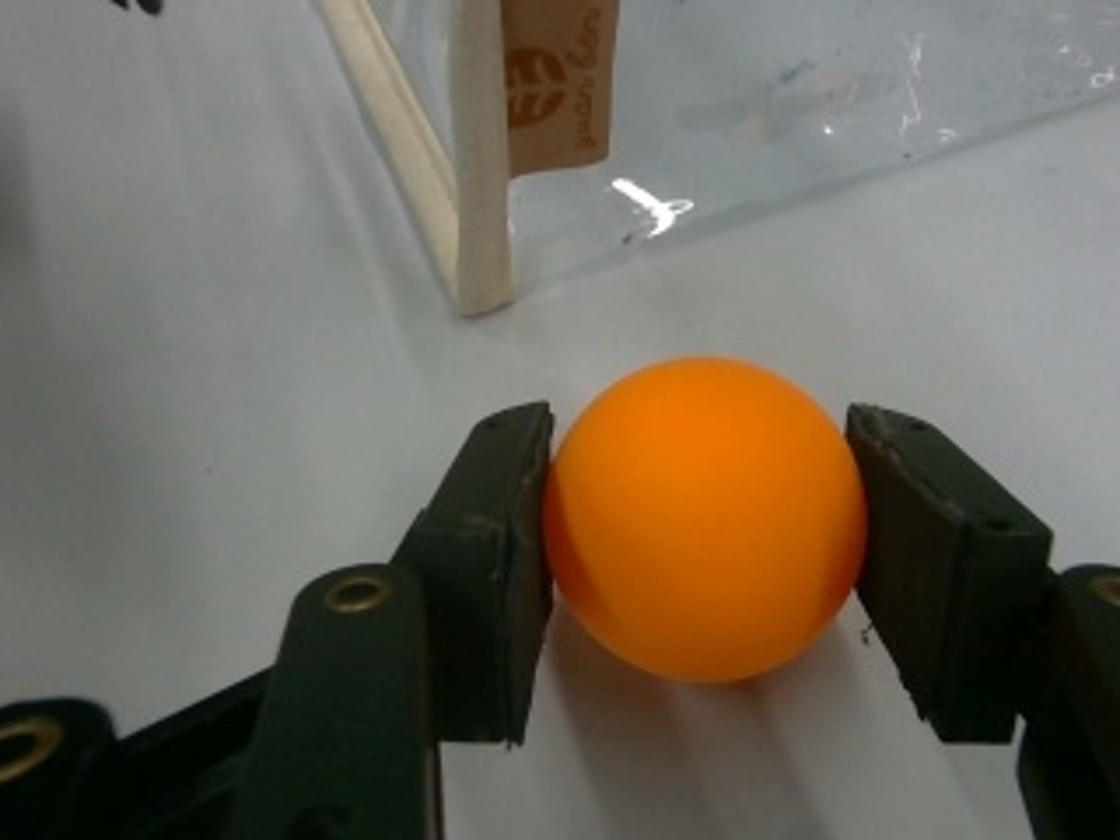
How does the orange ball compare with the small brown label in distance from the camera? Pick farther or closer.
a. farther
b. closer
-> b.
Given a maximum jaw aperture of 2 cm, is the orange ball narrow enough to be grasped between the jaws?
a. Yes
b. No
-> b.
